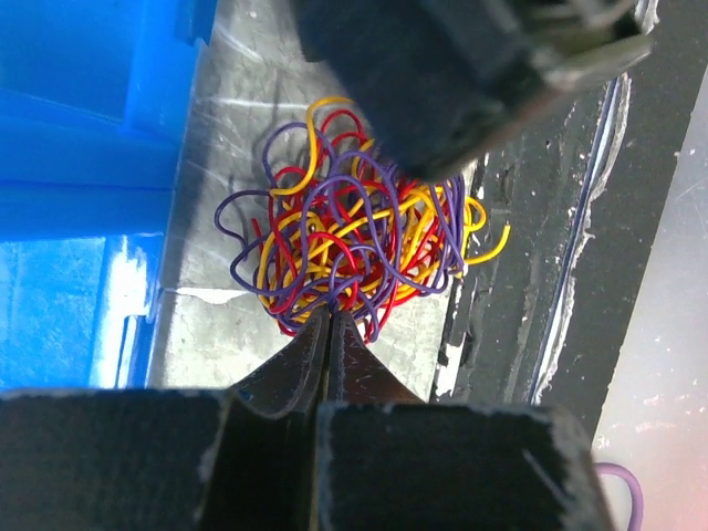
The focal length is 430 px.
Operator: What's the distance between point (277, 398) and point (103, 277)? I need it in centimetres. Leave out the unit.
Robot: 13.2
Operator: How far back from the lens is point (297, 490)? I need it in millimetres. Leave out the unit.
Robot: 63
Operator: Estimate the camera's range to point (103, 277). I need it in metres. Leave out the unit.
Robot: 0.173
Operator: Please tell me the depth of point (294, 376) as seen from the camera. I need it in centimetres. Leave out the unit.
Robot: 8.9
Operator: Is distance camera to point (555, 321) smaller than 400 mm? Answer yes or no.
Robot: yes
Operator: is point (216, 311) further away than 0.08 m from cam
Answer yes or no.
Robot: yes
